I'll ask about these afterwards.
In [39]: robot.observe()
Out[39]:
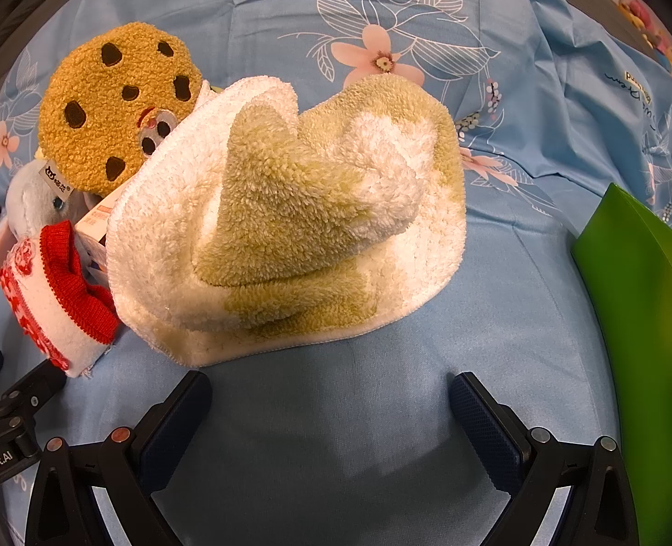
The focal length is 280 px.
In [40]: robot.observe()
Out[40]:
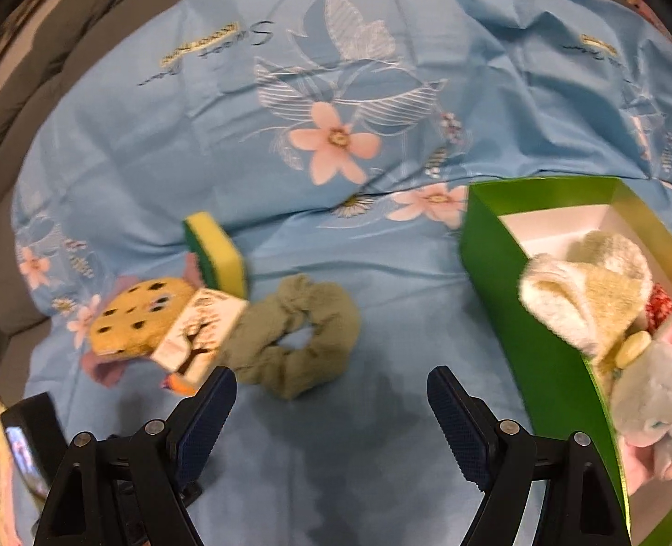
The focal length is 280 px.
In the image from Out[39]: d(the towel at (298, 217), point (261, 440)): 8.0 centimeters
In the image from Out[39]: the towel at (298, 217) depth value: 8.1 centimeters
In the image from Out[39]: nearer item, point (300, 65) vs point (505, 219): Point (505, 219)
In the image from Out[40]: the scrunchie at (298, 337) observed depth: 20.7 centimeters
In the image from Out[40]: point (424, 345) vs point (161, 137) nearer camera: Point (424, 345)
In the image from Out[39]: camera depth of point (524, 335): 12.1 centimeters
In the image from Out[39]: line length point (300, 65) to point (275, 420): 28.5 centimeters
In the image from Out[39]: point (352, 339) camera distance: 11.9 centimeters
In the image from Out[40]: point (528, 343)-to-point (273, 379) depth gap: 4.9 centimeters
